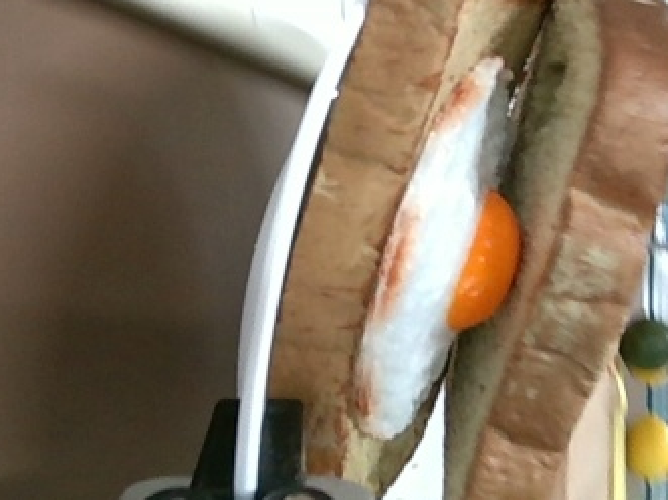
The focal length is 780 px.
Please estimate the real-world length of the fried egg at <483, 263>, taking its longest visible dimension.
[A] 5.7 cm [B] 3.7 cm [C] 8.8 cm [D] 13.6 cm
C
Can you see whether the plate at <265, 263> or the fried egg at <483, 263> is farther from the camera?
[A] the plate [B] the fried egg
B
